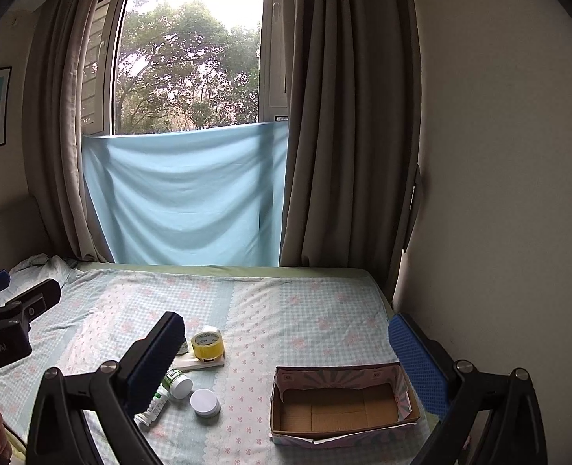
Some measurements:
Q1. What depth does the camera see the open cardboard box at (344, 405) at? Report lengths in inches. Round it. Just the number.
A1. 19

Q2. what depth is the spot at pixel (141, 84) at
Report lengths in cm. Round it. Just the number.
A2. 94

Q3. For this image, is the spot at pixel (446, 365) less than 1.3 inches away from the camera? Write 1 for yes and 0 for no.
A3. 0

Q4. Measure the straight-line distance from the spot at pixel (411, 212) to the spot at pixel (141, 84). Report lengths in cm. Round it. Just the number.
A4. 148

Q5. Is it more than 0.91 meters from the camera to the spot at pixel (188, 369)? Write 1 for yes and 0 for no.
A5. 0

